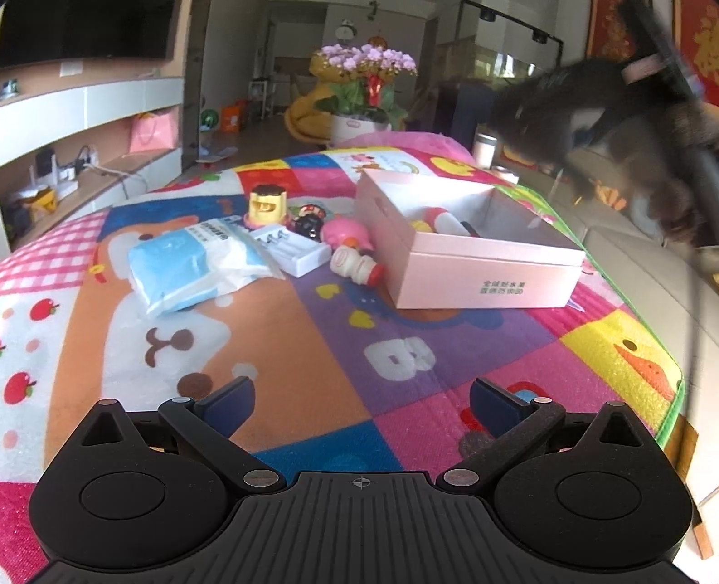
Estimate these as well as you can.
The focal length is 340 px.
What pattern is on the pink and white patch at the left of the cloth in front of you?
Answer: It has a checked, gingham-like pattern.
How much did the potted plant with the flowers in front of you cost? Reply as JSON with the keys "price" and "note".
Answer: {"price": null, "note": "I can't tell what the plant cost from the photo."}
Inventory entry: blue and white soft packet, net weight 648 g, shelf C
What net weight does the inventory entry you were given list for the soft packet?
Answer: The entry lists a net weight of 648 g.
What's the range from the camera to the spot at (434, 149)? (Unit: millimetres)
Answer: 823 millimeters or so.
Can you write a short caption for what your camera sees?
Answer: A gripper faces a bright patterned cloth scattered with small toys, a blue and white packet and an open box.
